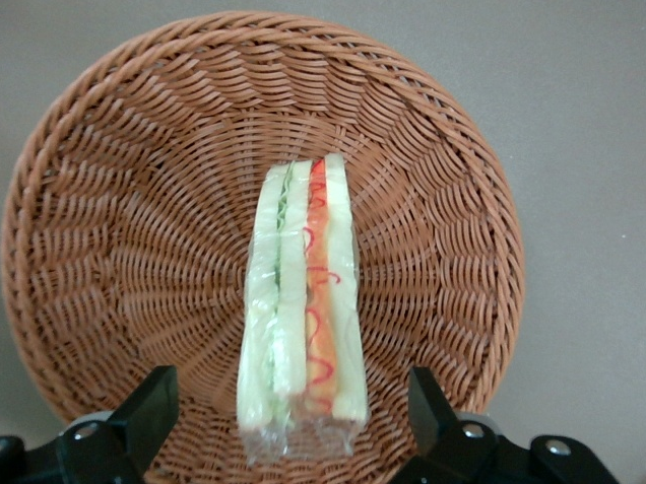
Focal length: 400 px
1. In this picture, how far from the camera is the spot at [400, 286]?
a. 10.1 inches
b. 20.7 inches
a.
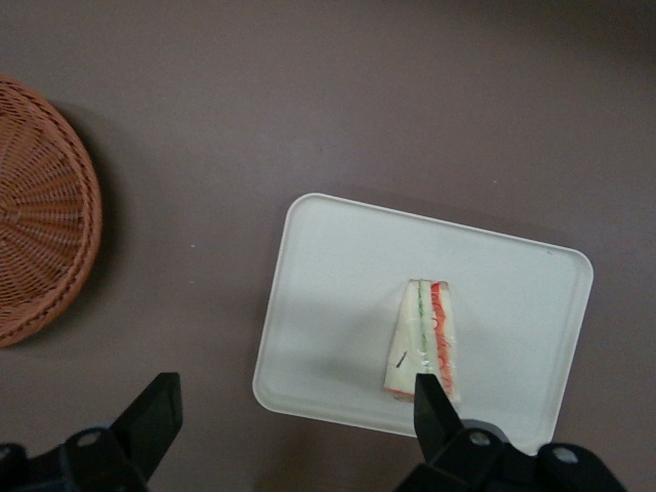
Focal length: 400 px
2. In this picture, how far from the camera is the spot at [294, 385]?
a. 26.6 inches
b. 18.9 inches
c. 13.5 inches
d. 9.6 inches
b.
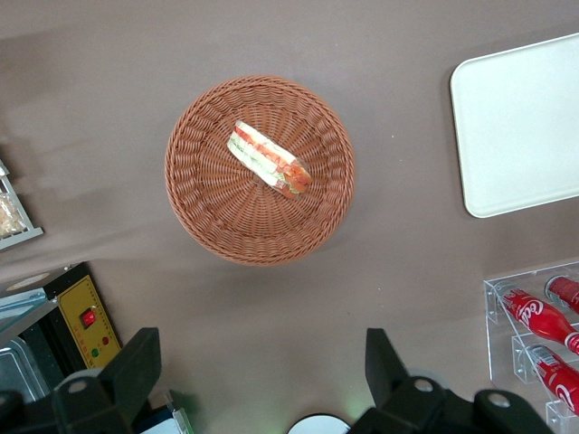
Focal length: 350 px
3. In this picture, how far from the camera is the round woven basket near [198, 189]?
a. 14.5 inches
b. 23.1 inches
b.
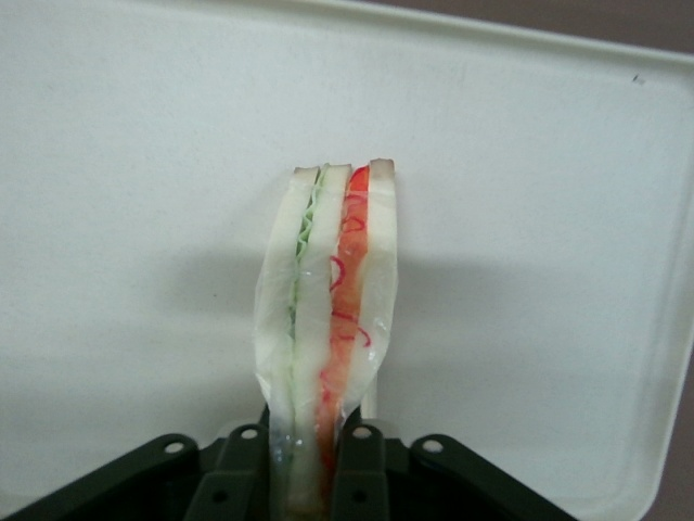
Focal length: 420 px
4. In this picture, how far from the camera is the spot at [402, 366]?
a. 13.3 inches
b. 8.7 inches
b.
